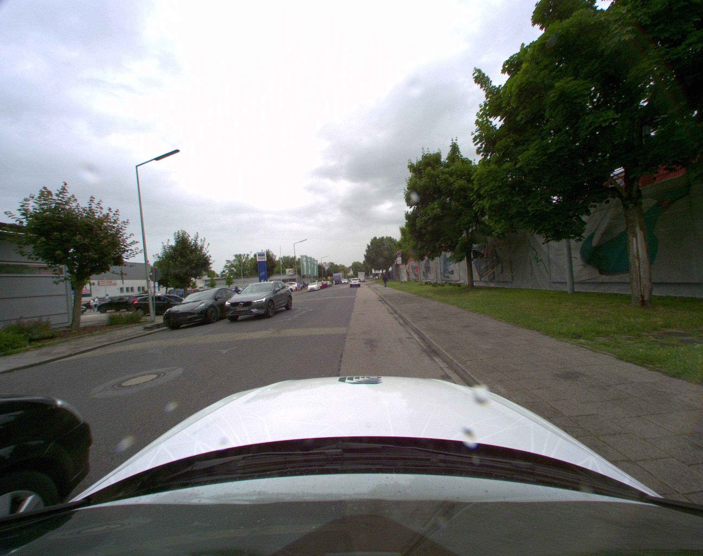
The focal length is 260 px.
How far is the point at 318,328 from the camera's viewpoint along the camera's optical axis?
319 inches

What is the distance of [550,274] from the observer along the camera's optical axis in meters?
12.4

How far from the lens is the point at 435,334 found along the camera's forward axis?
6.26m

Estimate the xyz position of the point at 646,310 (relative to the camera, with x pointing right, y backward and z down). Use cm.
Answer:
(653, -591, 77)

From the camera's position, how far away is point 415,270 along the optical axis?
138 ft

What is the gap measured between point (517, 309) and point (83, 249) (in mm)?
18188

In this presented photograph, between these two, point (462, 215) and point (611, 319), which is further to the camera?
point (462, 215)

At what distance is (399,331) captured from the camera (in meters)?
7.32

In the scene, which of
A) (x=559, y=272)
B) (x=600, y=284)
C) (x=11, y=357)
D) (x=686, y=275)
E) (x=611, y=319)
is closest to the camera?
(x=611, y=319)

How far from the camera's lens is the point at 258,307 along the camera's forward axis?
11.2 metres

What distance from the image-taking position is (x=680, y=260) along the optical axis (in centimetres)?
731

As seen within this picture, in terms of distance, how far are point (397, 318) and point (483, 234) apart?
7.09 m

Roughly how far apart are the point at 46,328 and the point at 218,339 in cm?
879

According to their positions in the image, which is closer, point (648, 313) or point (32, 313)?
point (648, 313)

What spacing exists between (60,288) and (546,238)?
2291cm

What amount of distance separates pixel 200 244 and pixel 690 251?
88.4 ft

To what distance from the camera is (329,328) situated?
26.1 ft

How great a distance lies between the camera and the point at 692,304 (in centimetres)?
615

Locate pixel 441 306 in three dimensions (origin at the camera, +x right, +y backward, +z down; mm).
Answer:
(3495, -10829, 1201)

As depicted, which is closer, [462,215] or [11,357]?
[11,357]

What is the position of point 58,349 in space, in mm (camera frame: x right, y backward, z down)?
(-10003, -8844, 2421)

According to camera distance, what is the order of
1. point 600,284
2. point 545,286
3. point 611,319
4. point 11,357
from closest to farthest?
point 611,319 → point 11,357 → point 600,284 → point 545,286

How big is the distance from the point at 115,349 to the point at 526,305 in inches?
480
